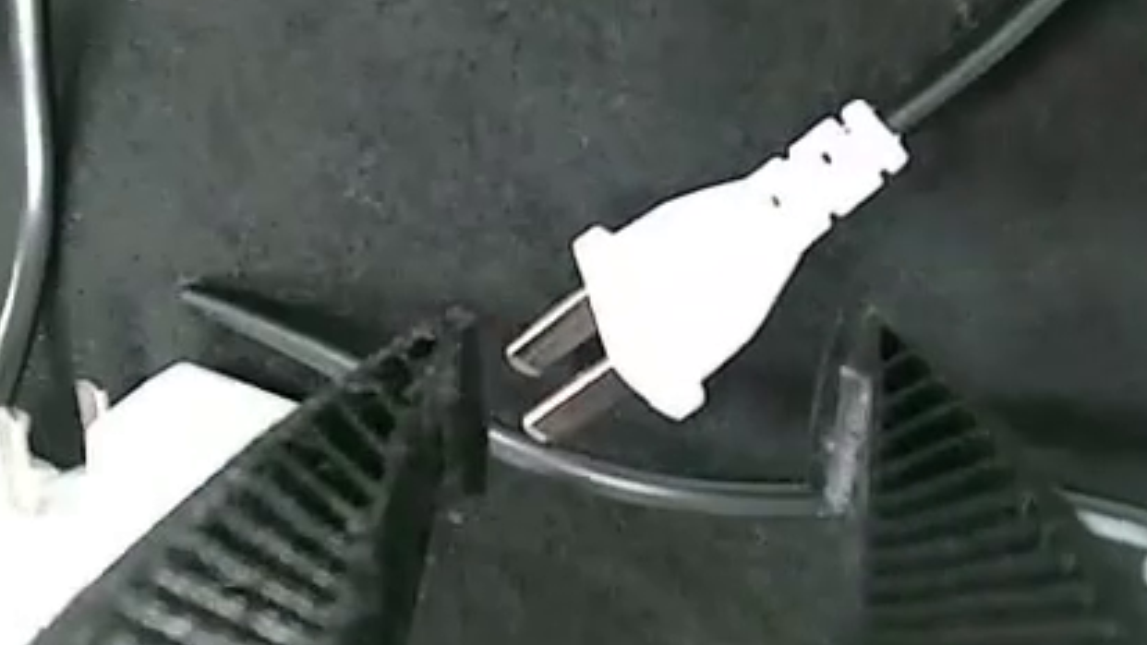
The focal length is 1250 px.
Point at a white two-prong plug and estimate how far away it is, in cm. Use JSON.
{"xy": [707, 272], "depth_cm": 13.9}
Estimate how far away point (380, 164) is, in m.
0.167
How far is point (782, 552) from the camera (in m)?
0.159
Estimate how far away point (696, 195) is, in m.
0.147
